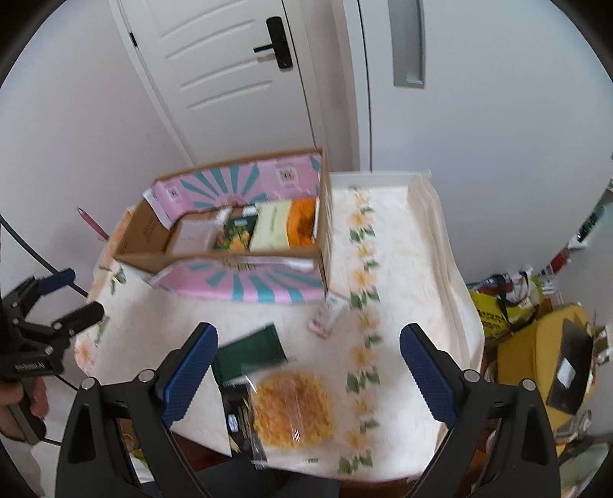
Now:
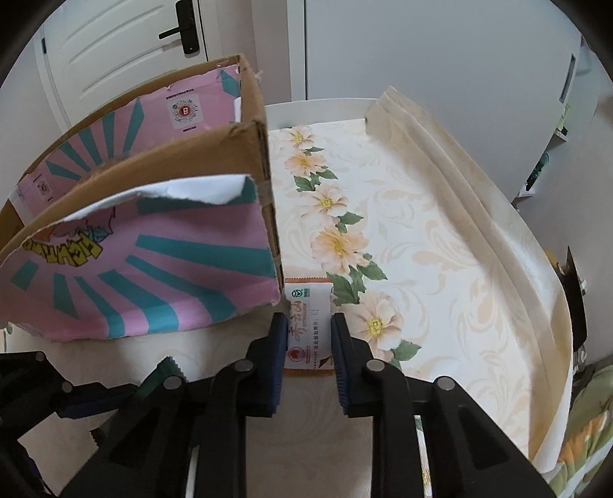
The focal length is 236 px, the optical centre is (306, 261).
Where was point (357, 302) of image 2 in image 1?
[360, 309]
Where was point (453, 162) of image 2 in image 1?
[442, 241]
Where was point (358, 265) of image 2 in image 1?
[368, 291]
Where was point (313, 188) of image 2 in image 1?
[359, 240]
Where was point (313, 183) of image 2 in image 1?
[360, 237]
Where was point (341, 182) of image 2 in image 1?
[376, 239]
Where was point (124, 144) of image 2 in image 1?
[245, 186]
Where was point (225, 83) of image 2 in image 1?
[313, 164]
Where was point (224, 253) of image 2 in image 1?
[304, 278]
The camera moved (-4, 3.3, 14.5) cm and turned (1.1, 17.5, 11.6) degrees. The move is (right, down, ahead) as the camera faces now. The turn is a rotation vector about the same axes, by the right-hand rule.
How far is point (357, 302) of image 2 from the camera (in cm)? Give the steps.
Match in image 1: (360, 309)
Lens distortion: small
Corrected for the turn = (360, 309) rotated by (-1.1, -17.5, -11.6) degrees = (296, 308)
Parallax in x = 296 - 357 = -61 px
Pixels from centre = 296 - 306 = -10 px
Depth = (focal length * move right - pixels from centre * move ahead) / parallax = (236 * (-4) - (-10) * 14.5) / (-61) = (-944 - (-145)) / (-61) = -799 / (-61) = 13.1 cm
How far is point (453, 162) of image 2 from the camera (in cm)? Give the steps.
Match in image 1: (442, 241)
Lens distortion: too large to triangulate
Depth by eye ≈ 14.5 cm
